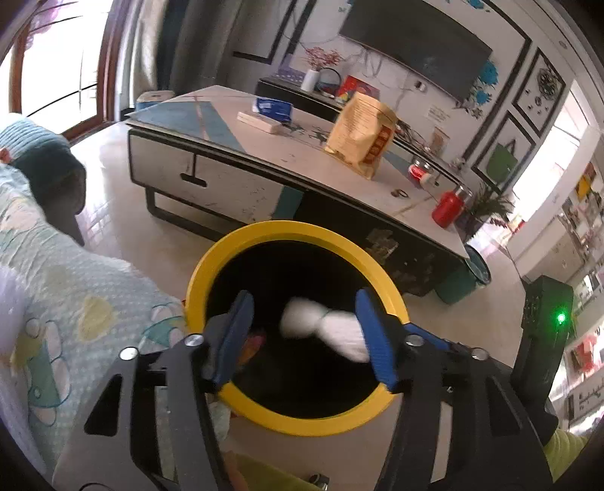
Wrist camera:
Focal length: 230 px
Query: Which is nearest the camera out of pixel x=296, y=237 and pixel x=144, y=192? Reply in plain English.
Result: Comparing how far pixel x=296, y=237 and pixel x=144, y=192 are from the camera, the nearer is pixel x=296, y=237.
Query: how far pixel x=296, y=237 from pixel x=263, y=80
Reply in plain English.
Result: Pixel x=296, y=237 and pixel x=263, y=80 are 5.7 ft apart.
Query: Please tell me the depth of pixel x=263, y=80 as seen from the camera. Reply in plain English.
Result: The depth at pixel x=263, y=80 is 4.9 ft.
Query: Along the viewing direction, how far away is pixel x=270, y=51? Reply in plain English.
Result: Pixel x=270, y=51 appears at a camera distance of 5.3 ft.
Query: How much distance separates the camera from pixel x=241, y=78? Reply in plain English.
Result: The estimated depth of pixel x=241, y=78 from the camera is 6.0 ft.
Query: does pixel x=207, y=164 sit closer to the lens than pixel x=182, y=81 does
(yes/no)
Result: yes
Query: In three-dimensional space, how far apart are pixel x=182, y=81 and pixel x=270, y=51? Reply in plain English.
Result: In the real scene, pixel x=182, y=81 and pixel x=270, y=51 are separated by 2.8 ft, point to point.
